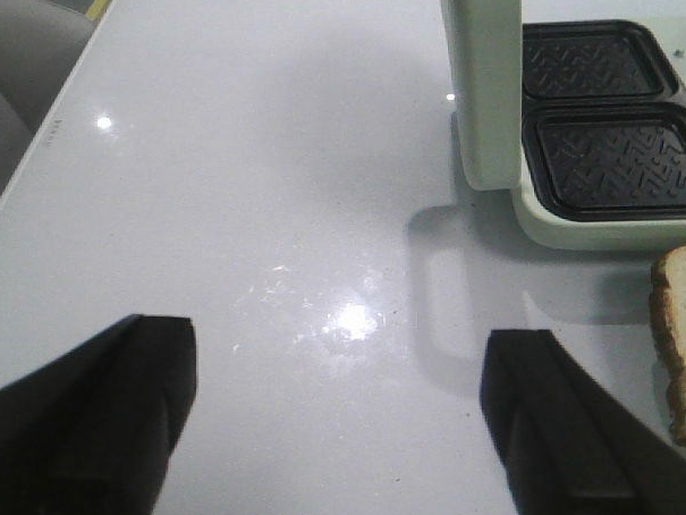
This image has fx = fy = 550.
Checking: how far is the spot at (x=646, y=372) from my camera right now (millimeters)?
around 362 mm
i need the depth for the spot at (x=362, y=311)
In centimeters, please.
around 40.7 cm
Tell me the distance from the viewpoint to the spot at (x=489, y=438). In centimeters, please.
around 34.4 cm
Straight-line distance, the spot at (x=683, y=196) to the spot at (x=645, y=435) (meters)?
around 0.360 m
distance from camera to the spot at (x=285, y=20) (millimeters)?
around 680 mm
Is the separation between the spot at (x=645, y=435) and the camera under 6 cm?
no
